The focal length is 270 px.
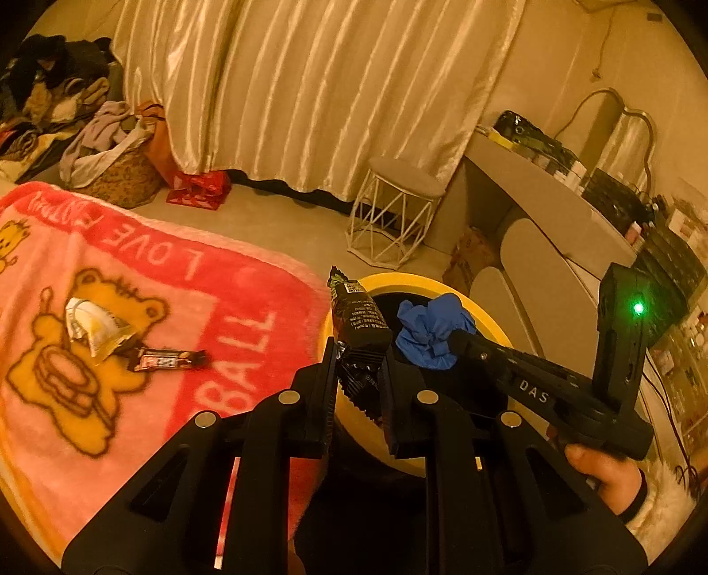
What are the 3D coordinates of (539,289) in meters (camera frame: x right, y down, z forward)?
(0.464, 0.020, 0.568)

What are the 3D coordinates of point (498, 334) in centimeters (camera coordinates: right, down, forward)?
(20.6, 7.5, 34.7)

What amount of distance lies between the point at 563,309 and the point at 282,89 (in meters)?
1.35

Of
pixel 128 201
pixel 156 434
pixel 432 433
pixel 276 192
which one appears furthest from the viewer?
pixel 276 192

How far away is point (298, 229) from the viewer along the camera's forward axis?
1.31 metres

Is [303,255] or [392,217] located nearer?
[303,255]

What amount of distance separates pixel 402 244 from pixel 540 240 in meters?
0.87

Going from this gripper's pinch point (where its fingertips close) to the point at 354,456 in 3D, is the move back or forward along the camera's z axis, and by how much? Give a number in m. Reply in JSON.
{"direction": "forward", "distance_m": 0.085}

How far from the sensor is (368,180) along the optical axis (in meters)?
1.13

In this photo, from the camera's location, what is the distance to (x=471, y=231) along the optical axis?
1239 millimetres

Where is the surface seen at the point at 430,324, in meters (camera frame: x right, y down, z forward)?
(0.063, 0.035, 0.216)

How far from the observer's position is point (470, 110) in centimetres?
102.0

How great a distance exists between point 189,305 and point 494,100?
1495 millimetres

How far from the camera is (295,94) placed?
1029 mm

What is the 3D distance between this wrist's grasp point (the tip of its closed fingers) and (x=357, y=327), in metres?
0.03

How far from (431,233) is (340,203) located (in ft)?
1.79

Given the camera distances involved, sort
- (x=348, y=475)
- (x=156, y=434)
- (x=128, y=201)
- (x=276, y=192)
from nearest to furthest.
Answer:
(x=156, y=434) → (x=348, y=475) → (x=128, y=201) → (x=276, y=192)

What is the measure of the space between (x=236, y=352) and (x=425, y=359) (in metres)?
0.17

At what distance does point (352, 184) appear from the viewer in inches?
52.06

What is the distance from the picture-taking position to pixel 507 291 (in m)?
0.69

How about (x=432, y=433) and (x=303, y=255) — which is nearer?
(x=432, y=433)

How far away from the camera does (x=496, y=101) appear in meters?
1.02

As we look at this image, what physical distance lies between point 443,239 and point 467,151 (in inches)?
21.01

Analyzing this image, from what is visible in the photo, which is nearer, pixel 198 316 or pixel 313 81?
pixel 198 316

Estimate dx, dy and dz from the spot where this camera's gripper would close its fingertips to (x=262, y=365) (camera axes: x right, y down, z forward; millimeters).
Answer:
(-86, 44, 108)

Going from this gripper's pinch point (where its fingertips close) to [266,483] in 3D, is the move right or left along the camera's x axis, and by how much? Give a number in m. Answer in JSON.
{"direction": "left", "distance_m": 0.019}

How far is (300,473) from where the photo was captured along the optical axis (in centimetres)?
18.0
